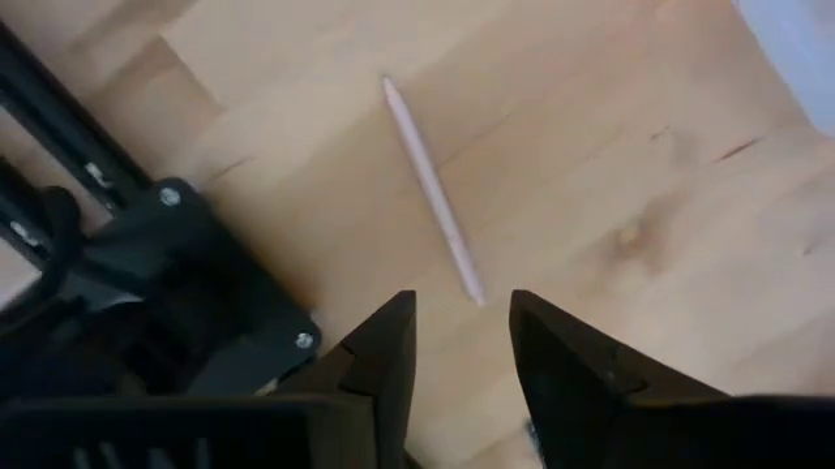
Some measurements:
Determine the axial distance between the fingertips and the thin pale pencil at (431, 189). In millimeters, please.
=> About 143 mm along the axis.
